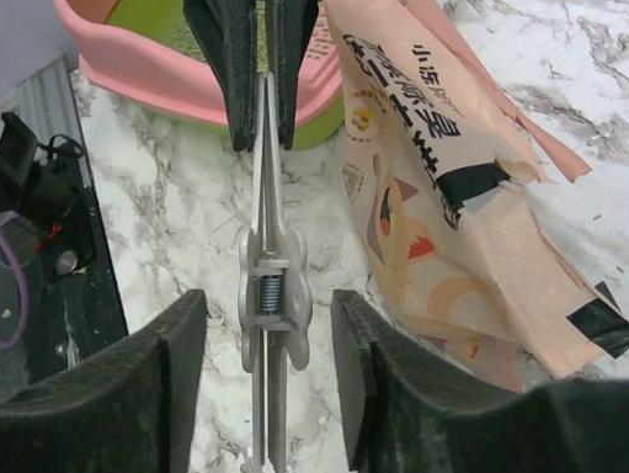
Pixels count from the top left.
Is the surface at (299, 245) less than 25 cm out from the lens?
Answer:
Yep.
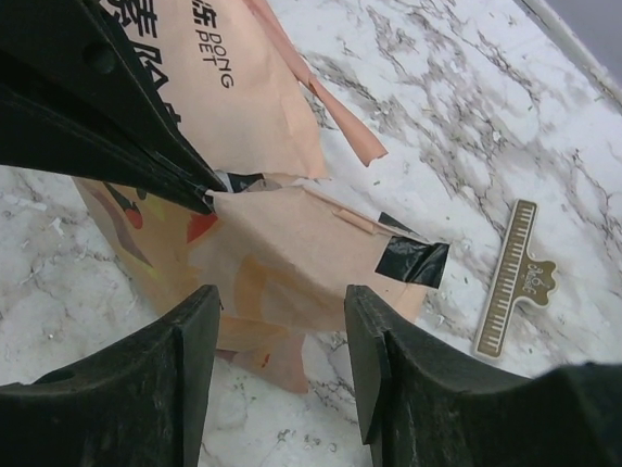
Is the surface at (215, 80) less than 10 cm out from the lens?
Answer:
Nope.
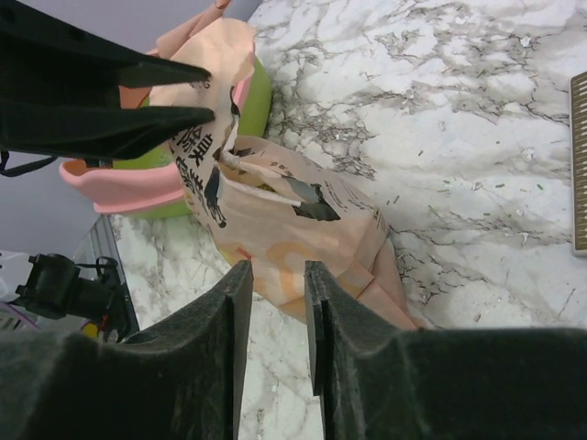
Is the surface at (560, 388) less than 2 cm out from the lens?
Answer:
Nope.
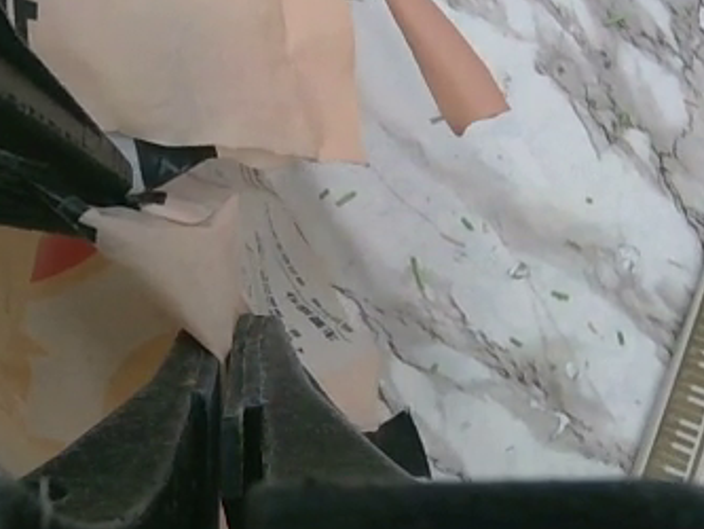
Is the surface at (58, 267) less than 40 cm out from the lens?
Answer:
Yep.
